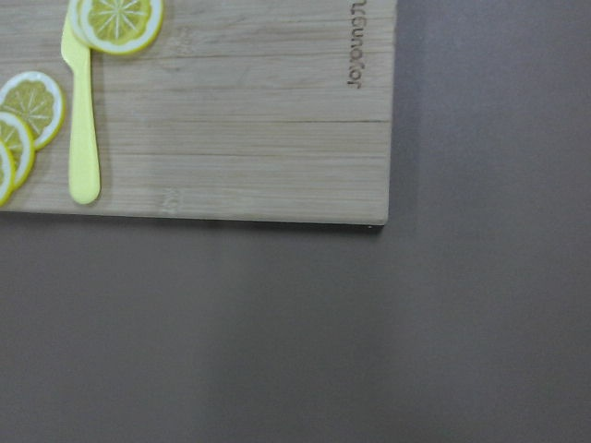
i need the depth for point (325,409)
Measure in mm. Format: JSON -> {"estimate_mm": 276}
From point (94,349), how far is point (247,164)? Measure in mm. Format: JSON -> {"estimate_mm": 173}
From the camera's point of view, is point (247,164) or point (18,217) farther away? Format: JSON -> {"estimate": "point (18,217)"}
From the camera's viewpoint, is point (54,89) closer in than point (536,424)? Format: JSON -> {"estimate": false}
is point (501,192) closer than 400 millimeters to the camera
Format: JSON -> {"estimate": true}
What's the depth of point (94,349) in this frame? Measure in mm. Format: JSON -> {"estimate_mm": 306}
